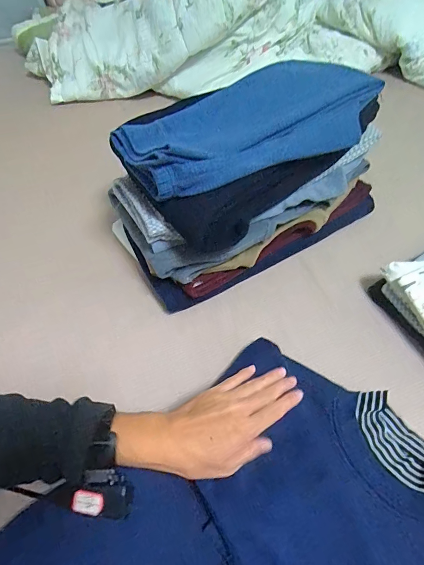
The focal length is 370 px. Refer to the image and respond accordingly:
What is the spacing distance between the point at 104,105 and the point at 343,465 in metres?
0.90

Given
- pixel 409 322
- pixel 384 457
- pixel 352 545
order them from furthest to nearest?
pixel 409 322, pixel 384 457, pixel 352 545

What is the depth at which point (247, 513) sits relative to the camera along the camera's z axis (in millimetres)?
399

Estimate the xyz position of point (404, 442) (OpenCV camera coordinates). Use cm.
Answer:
(22.9, 19.0, 43.8)

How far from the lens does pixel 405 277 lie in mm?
500

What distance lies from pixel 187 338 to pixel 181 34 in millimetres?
645

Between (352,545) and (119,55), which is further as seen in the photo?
(119,55)

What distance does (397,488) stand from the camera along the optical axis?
411mm

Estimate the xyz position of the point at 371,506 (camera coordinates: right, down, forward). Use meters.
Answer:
(0.175, 0.246, 0.404)

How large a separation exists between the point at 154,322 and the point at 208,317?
82mm

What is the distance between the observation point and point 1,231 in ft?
3.08

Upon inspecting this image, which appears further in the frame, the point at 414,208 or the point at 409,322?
the point at 414,208

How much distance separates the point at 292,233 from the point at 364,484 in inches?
13.85

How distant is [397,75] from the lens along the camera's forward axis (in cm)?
92.0

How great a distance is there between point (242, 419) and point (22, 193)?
83.6 centimetres

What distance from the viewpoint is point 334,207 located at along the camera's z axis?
1.981ft

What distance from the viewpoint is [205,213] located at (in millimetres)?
467

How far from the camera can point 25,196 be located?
0.94 meters

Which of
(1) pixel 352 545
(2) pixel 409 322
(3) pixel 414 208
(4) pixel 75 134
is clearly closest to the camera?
(1) pixel 352 545

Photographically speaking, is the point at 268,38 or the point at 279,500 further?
the point at 268,38

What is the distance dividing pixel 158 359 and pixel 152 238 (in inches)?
7.06

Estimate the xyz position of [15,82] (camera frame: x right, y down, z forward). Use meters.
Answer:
(-0.511, -0.519, 0.954)

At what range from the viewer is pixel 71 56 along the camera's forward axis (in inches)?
33.29
